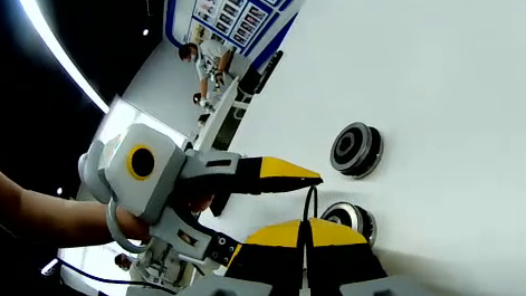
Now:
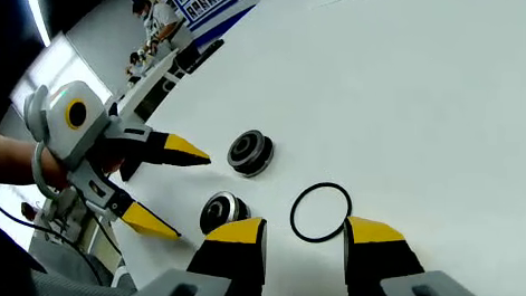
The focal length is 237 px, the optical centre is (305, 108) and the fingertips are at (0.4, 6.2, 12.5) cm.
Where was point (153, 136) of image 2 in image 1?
[243, 164]
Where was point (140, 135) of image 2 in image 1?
[226, 167]
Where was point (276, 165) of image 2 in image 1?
[391, 156]
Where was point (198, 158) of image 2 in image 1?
[306, 179]
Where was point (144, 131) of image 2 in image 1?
[230, 160]
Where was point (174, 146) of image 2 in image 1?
[274, 173]
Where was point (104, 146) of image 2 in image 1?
[186, 188]
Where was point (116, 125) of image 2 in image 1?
[195, 159]
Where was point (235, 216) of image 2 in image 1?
[359, 228]
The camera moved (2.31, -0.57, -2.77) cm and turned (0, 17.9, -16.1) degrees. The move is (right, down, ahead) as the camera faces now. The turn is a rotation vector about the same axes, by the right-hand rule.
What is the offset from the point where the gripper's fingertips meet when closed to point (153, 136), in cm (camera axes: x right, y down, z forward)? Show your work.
In image 1: (243, 164)
Lens distortion: too large to triangulate
Depth by eye ≈ 20.3 cm
Right of the camera ≈ -15.3 cm
Down from the camera ≈ 2.9 cm
Offset = (right, down, depth) - fingertips = (-15.3, 2.9, 20.3) - (0.4, 6.2, 12.5) = (-15.7, -3.3, 7.8) cm
Between the fingers? no
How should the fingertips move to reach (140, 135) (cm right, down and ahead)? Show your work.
In image 1: (226, 167)
Lens distortion: too large to triangulate
Depth by eye ≈ 19.7 cm
Right of the camera ≈ -16.7 cm
Down from the camera ≈ 2.8 cm
Offset = (right, down, depth) - fingertips = (-16.7, 2.8, 19.7) - (0.4, 6.2, 12.5) = (-17.1, -3.4, 7.2) cm
Between the fingers? no
